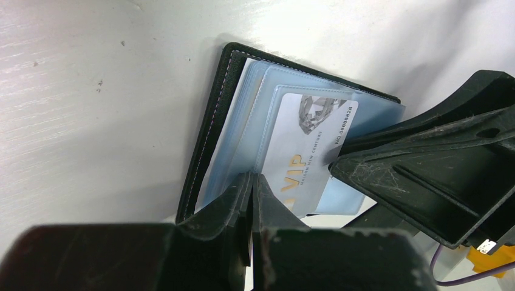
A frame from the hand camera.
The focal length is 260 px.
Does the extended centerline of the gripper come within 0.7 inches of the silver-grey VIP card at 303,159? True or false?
false

